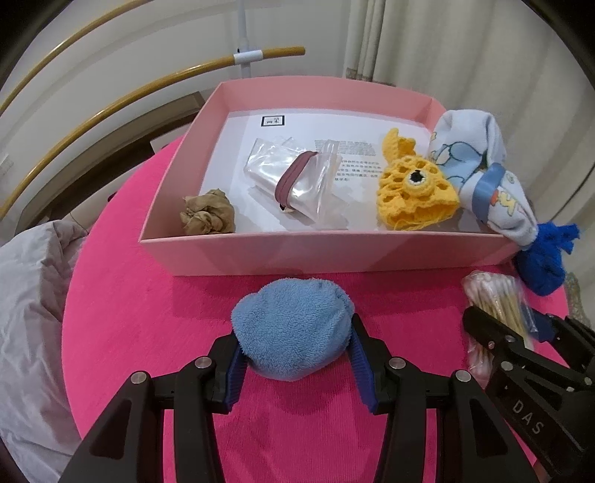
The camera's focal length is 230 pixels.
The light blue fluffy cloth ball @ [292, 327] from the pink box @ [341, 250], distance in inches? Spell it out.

two inches

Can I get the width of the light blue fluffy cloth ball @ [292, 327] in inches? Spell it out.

two inches

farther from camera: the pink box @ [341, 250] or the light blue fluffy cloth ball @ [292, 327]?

the pink box

